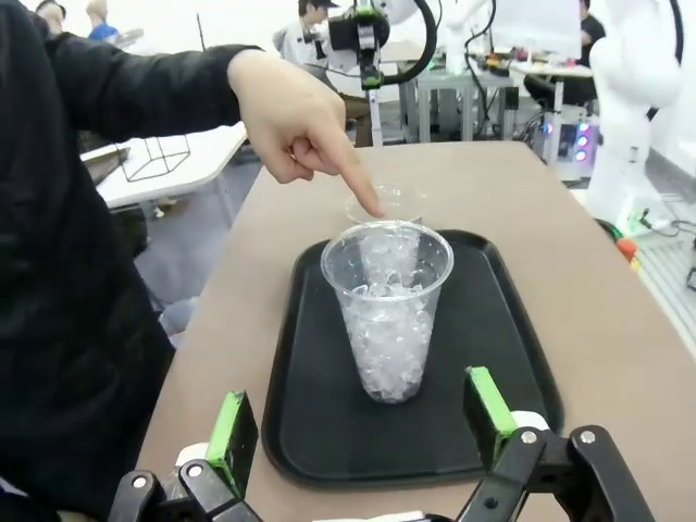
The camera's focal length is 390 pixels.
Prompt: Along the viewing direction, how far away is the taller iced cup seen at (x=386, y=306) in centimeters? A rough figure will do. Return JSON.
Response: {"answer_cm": 25}

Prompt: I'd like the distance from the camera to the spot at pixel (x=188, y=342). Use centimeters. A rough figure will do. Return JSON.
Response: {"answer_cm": 43}

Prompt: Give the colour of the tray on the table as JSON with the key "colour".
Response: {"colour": "black"}

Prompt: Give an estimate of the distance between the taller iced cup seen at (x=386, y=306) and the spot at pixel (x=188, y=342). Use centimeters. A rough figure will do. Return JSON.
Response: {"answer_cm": 29}

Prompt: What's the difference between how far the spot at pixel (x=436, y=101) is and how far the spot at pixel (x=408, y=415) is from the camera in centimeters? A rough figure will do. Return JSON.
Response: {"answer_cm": 199}

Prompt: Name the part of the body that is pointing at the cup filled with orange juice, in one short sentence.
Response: The cup being pointed at holds clear ice pieces, not orange juice, and a finger is pointing at it.

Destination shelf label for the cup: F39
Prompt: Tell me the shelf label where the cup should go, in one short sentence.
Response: The cup should go to shelf F39.

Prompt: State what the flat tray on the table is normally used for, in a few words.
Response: Carrying food and drinks

